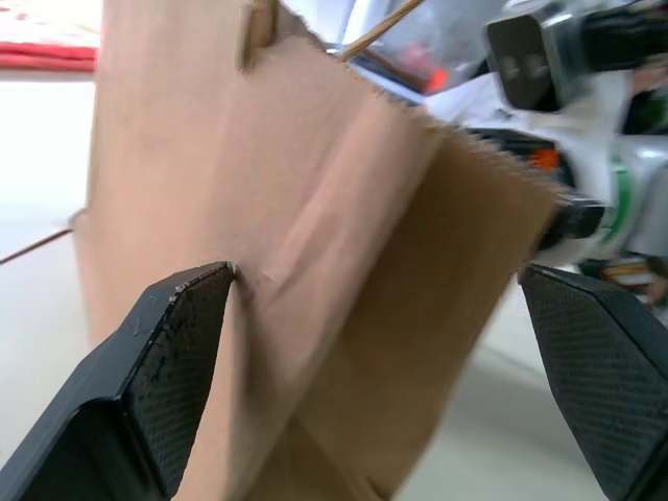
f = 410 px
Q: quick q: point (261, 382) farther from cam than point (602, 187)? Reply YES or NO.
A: NO
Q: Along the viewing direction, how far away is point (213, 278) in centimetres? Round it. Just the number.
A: 9
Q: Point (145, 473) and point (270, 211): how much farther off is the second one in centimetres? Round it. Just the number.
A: 3
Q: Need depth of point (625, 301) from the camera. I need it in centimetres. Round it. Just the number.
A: 7
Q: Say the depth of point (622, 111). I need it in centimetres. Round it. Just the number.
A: 17
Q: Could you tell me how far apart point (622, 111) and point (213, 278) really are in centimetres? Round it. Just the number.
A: 18
